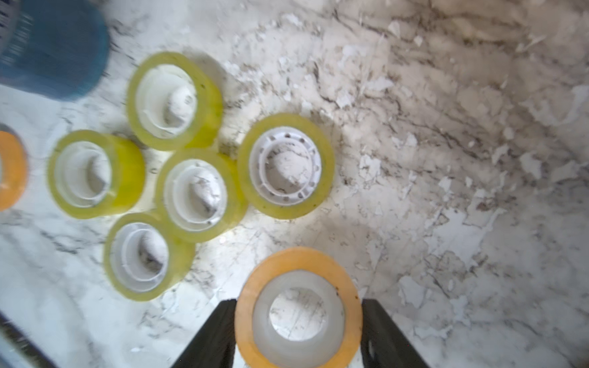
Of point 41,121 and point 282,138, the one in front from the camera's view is point 282,138.
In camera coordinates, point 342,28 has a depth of 12 centimeters.
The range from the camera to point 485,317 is 11 centimeters.
